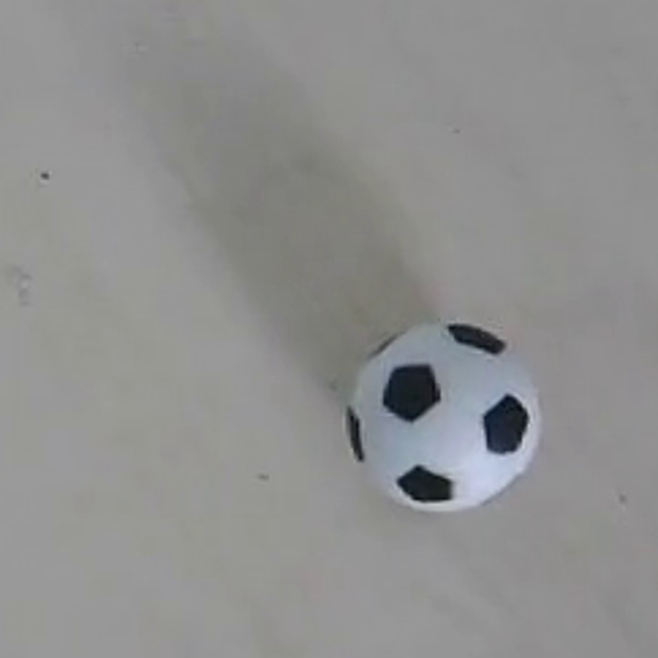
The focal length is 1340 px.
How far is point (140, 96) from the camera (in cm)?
28.5
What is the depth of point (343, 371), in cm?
27.3
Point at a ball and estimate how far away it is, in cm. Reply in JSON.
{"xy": [444, 406], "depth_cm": 23.5}
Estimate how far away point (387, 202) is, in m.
0.276
